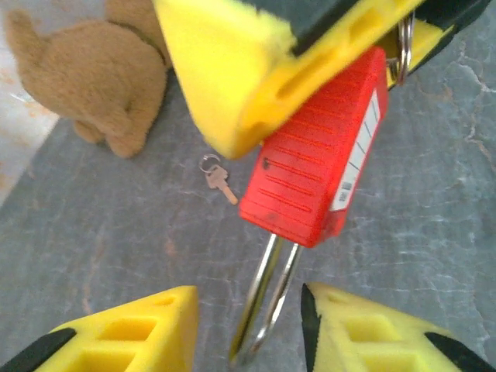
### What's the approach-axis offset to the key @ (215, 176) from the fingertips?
approx. 22 centimetres

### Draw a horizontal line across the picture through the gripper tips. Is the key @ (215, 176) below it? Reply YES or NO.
NO

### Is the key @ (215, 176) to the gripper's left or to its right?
left

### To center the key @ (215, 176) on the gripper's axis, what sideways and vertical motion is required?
3 centimetres to the left / 6 centimetres down

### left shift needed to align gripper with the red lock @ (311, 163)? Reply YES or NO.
NO

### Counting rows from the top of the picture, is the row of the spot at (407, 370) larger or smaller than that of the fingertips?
larger

